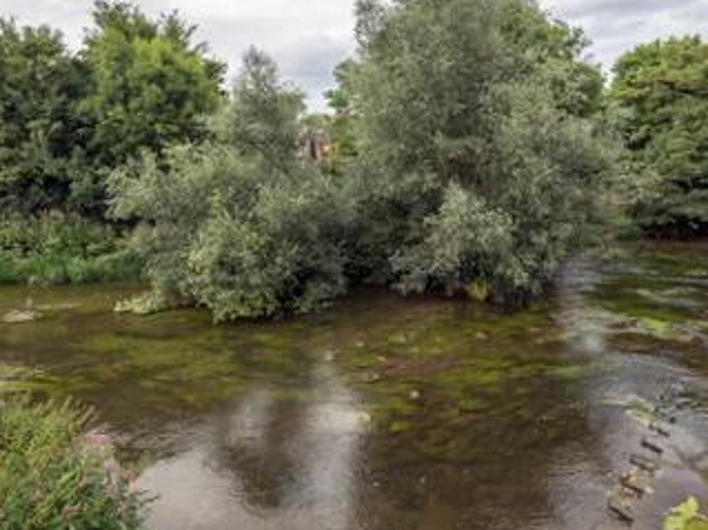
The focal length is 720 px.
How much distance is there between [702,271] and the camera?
20978mm

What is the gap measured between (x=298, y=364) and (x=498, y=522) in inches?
247

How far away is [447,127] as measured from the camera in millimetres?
16083

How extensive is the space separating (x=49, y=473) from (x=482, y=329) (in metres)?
10.3

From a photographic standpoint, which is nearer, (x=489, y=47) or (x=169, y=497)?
(x=169, y=497)

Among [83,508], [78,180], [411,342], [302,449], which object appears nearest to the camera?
[83,508]

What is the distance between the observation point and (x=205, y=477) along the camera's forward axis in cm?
767

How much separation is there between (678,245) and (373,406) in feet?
63.7

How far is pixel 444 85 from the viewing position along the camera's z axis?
51.6ft

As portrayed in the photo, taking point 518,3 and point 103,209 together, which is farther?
point 103,209

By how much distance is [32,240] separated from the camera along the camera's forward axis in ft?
70.7

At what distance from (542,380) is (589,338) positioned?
9.64 feet

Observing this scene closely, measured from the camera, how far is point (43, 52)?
2264cm

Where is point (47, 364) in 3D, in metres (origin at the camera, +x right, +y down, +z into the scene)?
(-5.24, 1.72, 12.11)

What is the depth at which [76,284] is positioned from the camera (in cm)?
2021

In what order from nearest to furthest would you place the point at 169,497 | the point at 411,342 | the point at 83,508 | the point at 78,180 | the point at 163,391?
the point at 83,508 → the point at 169,497 → the point at 163,391 → the point at 411,342 → the point at 78,180

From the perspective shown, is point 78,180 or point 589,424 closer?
point 589,424

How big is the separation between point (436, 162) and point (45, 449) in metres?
12.4

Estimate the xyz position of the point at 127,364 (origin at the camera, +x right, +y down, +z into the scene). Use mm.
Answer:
(-3913, 1734, 12248)

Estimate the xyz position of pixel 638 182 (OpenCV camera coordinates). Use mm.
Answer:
(6816, -1926, 17643)

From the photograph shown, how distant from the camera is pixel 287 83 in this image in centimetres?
1691

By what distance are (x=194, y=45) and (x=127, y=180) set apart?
950cm

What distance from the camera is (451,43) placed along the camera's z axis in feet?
50.4
